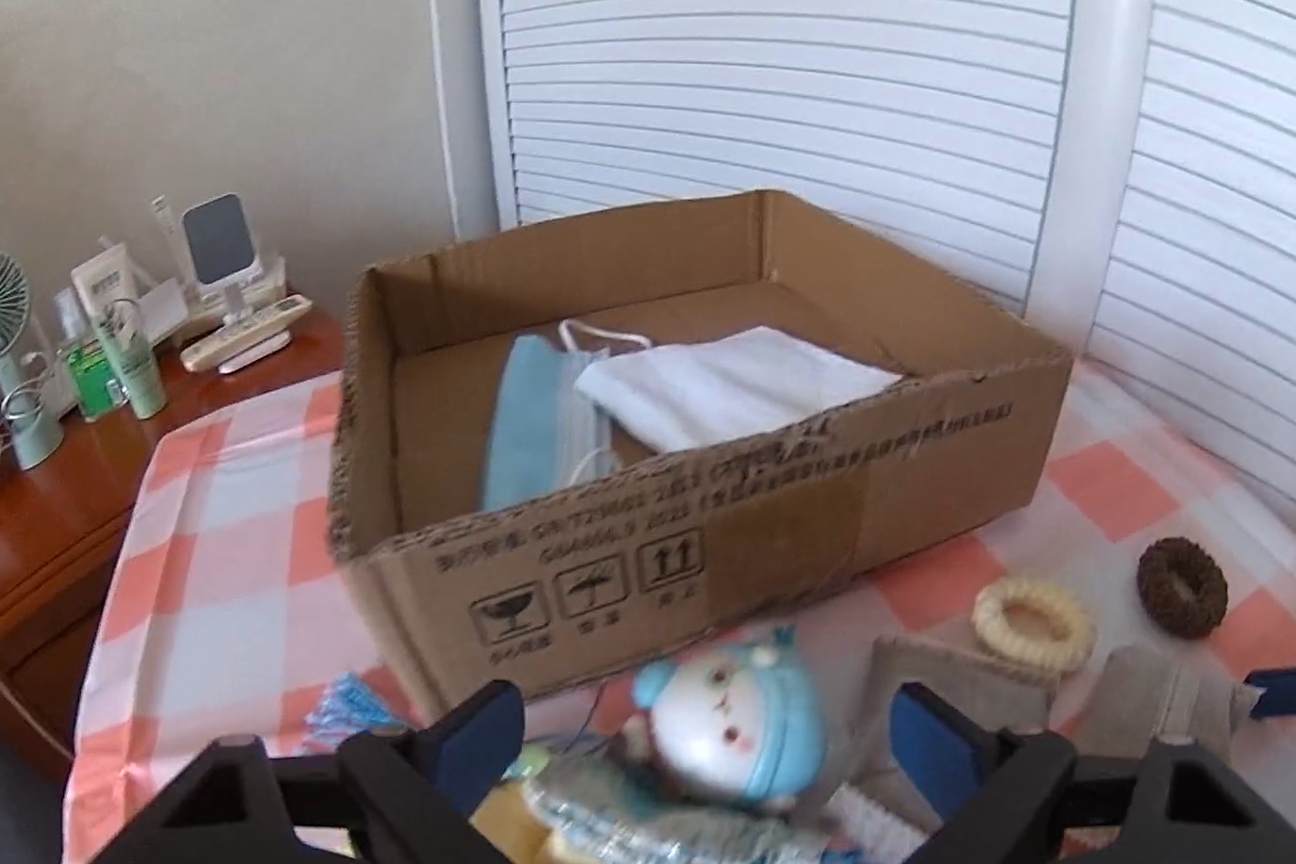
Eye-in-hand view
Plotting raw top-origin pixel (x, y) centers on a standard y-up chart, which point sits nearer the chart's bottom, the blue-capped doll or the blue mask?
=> the blue mask
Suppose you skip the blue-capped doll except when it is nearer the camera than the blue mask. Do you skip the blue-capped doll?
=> no
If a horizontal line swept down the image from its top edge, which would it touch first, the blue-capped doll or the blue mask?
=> the blue mask
